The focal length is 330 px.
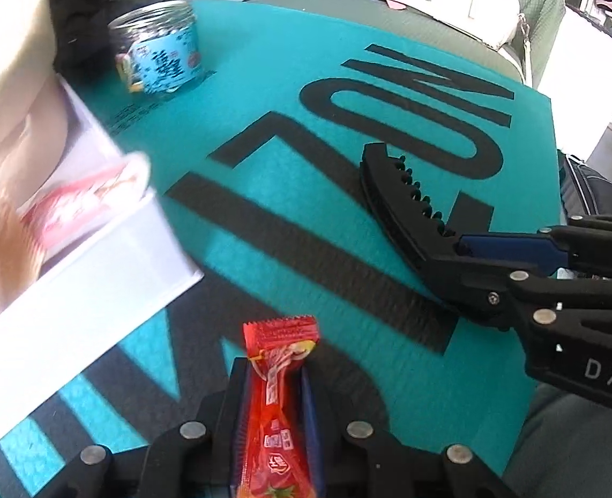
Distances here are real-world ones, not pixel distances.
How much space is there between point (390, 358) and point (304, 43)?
1.142ft

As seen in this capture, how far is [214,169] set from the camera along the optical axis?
19.8 centimetres

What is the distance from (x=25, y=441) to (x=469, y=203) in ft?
0.94

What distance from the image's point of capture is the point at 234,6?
42.0 centimetres

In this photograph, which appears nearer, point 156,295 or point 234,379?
point 234,379

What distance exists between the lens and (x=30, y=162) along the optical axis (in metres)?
0.17

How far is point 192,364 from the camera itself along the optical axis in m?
0.13

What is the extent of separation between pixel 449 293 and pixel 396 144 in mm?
129

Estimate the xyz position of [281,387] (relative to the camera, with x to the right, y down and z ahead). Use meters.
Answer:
(-0.008, 0.047, 0.105)

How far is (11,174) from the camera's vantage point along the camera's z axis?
0.15 meters

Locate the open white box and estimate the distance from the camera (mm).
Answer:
[57, 328], 98 mm

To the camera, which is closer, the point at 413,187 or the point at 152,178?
the point at 413,187

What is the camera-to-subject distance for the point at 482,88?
29.4cm

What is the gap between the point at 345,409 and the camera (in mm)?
88

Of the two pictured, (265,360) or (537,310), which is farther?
(265,360)

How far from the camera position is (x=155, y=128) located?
0.23m

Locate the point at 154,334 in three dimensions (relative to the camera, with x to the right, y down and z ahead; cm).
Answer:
(-6.9, 3.9, 13.6)

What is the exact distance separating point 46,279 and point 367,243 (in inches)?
5.76

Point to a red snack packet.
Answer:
(279, 430)
